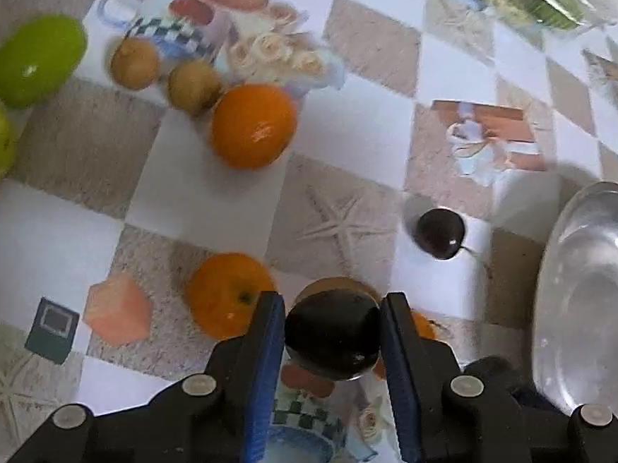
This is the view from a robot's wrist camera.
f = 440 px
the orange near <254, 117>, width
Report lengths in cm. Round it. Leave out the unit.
4
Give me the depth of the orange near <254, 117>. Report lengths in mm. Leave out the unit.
181
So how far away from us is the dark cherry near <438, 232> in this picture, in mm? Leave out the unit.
220
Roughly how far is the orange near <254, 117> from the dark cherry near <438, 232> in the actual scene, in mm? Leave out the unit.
111
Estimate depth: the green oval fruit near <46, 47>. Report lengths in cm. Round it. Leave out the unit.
16
